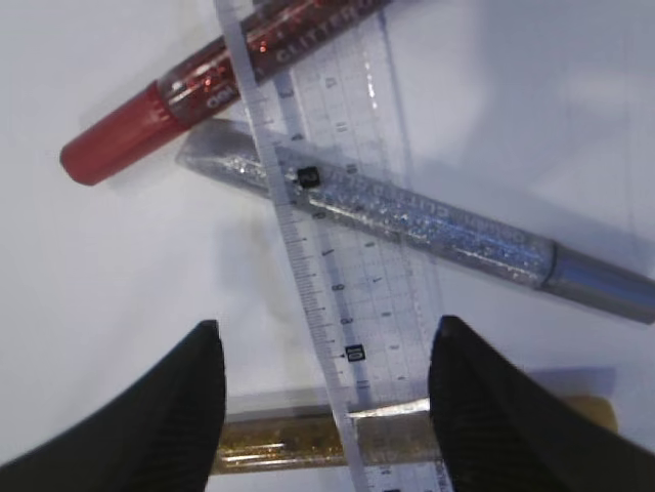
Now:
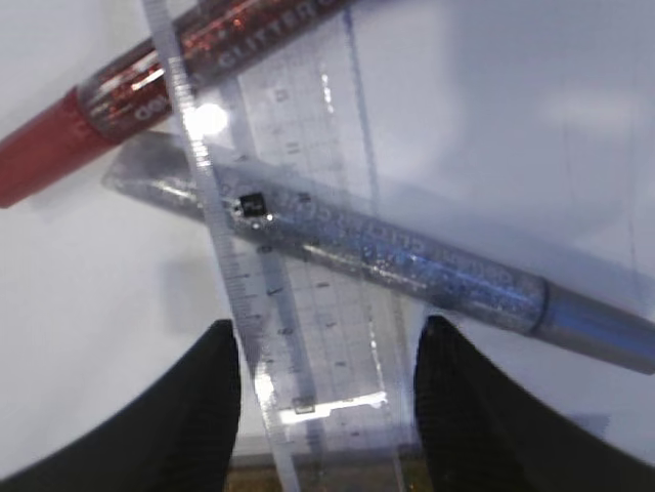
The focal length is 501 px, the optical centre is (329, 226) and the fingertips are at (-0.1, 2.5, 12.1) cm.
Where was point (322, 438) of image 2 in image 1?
[372, 382]
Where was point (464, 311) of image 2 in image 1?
[483, 269]
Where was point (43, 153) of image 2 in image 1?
[128, 135]
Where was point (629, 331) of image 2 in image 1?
[629, 284]
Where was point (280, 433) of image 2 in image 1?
[335, 378]
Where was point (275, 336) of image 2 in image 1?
[329, 292]
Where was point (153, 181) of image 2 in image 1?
[218, 158]
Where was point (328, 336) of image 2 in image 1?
[375, 290]
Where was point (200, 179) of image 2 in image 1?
[264, 154]
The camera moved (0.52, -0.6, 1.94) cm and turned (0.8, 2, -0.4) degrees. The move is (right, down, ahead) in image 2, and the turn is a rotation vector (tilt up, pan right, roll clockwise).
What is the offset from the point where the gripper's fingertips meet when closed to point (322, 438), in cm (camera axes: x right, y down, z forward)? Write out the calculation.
Match in image 1: (372, 382)
Lens distortion: small
Corrected for the turn = (372, 382) rotated by (-0.8, -2, 0.4) degrees = (353, 390)
Parallax in y = 390 - 438 = -48 px
Pixels from centre = 390 - 226 = 164 px
Depth = (focal length · move down - pixels from centre · move ahead) / parallax = (501 · (-0.6) - 164 · 1.94) / (-48) = (-300.6 - 318.16) / (-48) = -618.76 / (-48) = 12.9 cm
Right of the camera = (x - centre x) · depth / focal length = (322 - 329) · 12.9 / 501 = -0.2 cm
Down from the camera = (y - centre y) · depth / focal length = (438 - 226) · 12.9 / 501 = 5.5 cm
From the fingertips = (right, down, depth) - fingertips = (-0.2, 5.5, 12.9) - (-0.1, 2.5, 12.1) = (-0.1, 3.0, 0.8) cm
Would closing now pinch that exact spot? no
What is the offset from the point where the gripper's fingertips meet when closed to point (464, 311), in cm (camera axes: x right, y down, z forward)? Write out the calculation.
Match in image 1: (483, 269)
Lens distortion: small
Corrected for the turn = (483, 269) rotated by (-0.8, -2, 0.4) degrees = (464, 277)
Parallax in y = 277 - 311 = -34 px
Pixels from centre = 277 - 226 = 51 px
Depth = (focal length · move down - pixels from centre · move ahead) / parallax = (501 · (-0.6) - 51 · 1.94) / (-34) = (-300.6 - 98.94) / (-34) = -399.54 / (-34) = 11.8 cm
Right of the camera = (x - centre x) · depth / focal length = (464 - 329) · 11.8 / 501 = 3.2 cm
Down from the camera = (y - centre y) · depth / focal length = (311 - 226) · 11.8 / 501 = 2.0 cm
From the fingertips = (right, down, depth) - fingertips = (3.2, 2.0, 11.8) - (-0.1, 2.5, 12.1) = (3.3, -0.5, -0.3) cm
Would closing now pinch that exact spot? maybe
